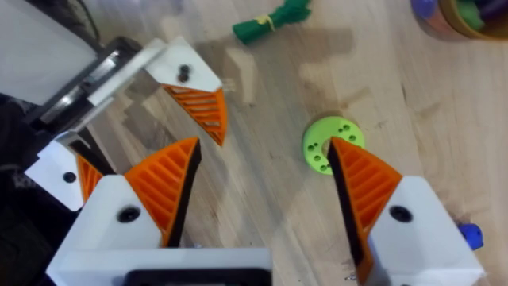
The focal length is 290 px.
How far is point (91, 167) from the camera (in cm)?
25.6
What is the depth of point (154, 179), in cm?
13.9
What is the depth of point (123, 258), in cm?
9.6
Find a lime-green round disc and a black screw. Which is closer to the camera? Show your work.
Lime-green round disc: at (330, 126), depth ~ 41.1 cm
Black screw: at (129, 213), depth ~ 12.0 cm
Depths: 12.0 < 41.1
Closer: black screw
